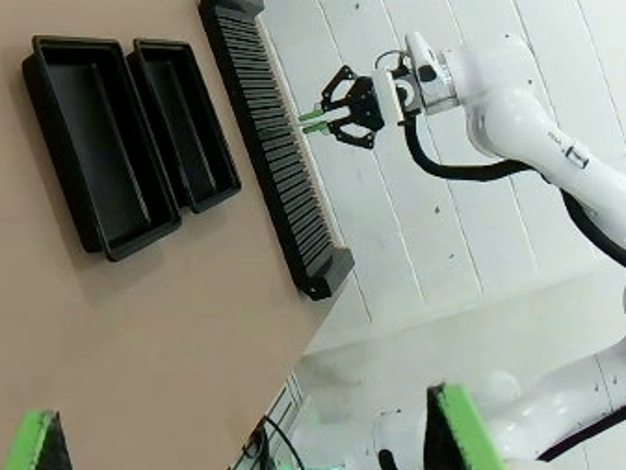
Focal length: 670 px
What distance separates the surface at (402, 15) from the camera, in feet? Reply in plain English. Judging by eye, the surface at (402, 15) is 6.5 feet from the camera.
Distance of the surface at (586, 261) from the lens, in feet? Reply in plain English. The scene depth at the surface at (586, 261) is 6.6 feet.
Give me the range from the camera to the surface at (381, 290). (in feet) Reply in plain English. The camera is separated from the surface at (381, 290) by 7.2 feet.
Is it more than 2.8 feet from the camera to the surface at (30, 190)? No.
Which of the two, the surface at (205, 235) or the surface at (569, 123), is further from the camera? Reply in plain English. In this photo, of the surface at (205, 235) and the surface at (569, 123), the more distant one is the surface at (569, 123).
